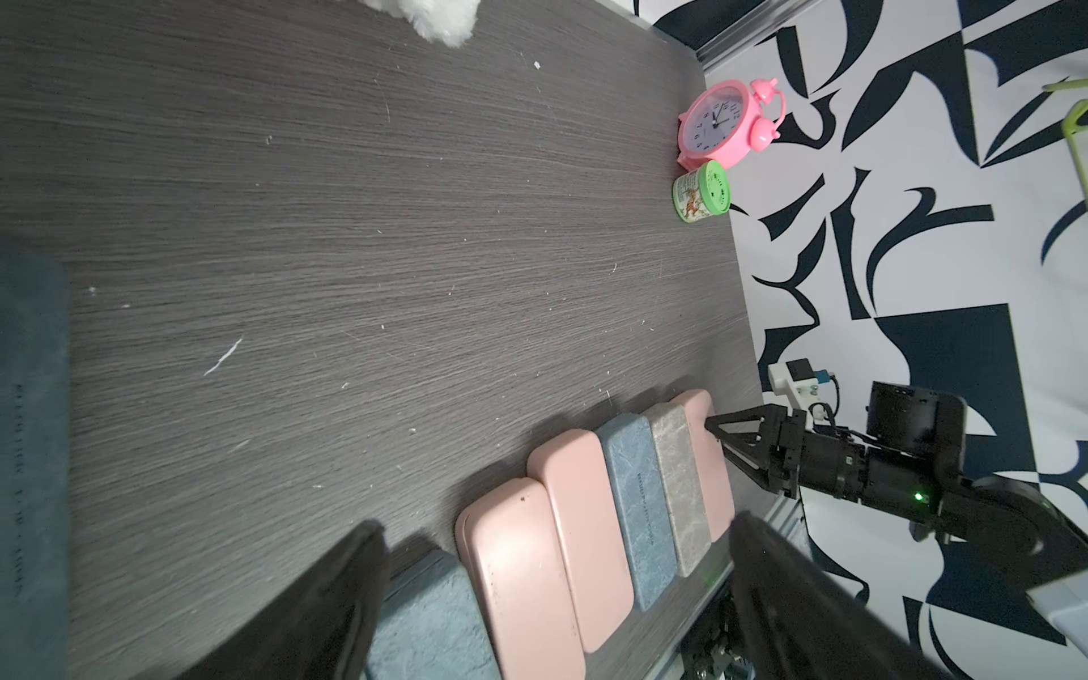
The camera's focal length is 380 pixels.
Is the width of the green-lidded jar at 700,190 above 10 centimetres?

no

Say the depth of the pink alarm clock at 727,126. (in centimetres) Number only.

51.0

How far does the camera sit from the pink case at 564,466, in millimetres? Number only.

314

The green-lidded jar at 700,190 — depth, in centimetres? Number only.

50.4

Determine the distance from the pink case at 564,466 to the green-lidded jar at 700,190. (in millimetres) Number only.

384

